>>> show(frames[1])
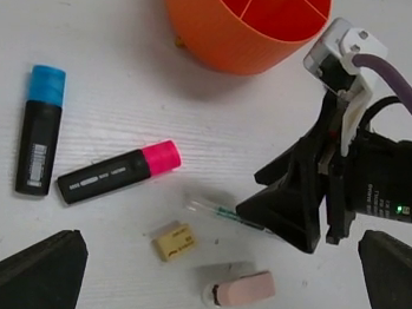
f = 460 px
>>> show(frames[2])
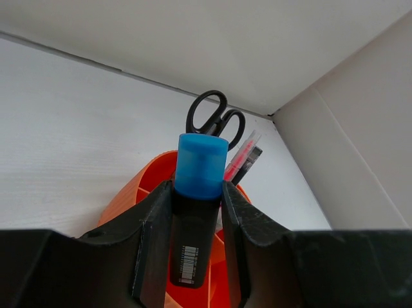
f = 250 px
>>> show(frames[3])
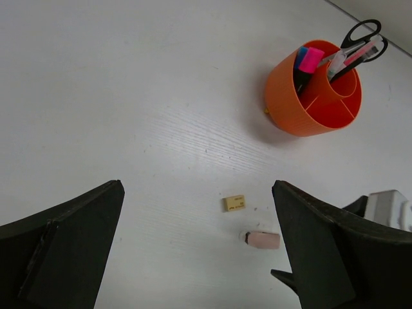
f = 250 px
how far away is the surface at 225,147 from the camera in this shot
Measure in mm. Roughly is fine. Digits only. 421
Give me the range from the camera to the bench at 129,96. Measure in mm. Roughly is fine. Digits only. 373
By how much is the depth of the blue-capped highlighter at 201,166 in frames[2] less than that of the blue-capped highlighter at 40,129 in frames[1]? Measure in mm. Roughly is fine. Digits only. 241
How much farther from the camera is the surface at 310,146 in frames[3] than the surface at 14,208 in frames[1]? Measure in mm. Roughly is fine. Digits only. 134
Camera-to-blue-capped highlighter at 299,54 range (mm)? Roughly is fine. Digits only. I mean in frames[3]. 377
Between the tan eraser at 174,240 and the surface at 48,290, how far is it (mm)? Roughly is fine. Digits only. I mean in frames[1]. 274
